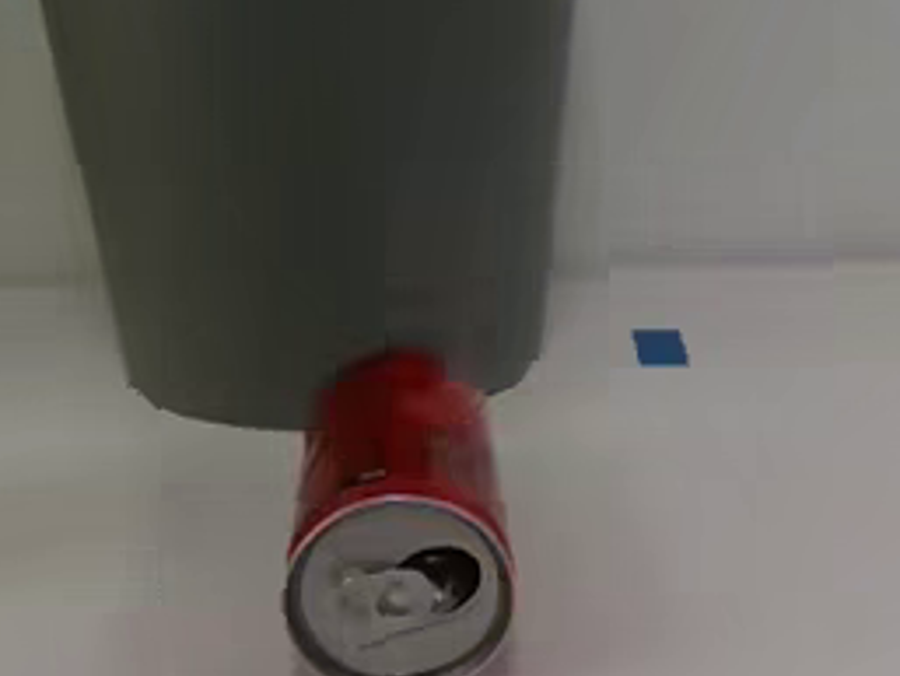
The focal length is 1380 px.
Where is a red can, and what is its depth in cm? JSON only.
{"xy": [397, 548], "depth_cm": 30.7}
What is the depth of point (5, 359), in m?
0.53
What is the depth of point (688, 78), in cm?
60.3
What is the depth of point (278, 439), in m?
0.46
